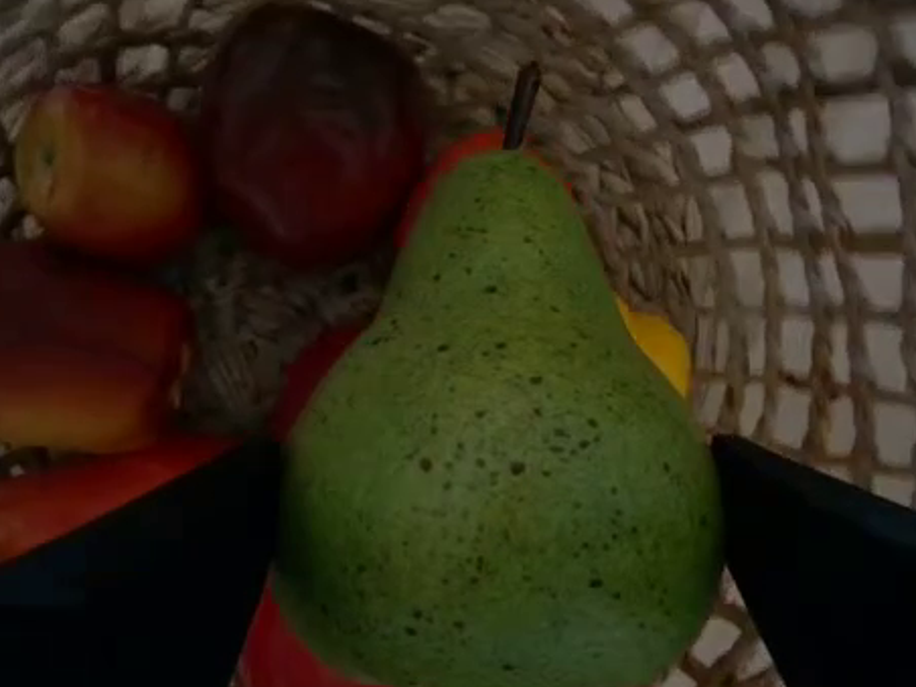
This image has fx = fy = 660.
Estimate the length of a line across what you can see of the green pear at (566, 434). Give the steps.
Actual size ≈ 6.0 cm
Edge pixels: (307, 407), (708, 449)
Size in the image = √((708 − 307)² + (449 − 407)²) = 403 px
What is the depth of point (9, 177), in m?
0.240
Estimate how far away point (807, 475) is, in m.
0.090
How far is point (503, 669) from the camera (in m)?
0.084
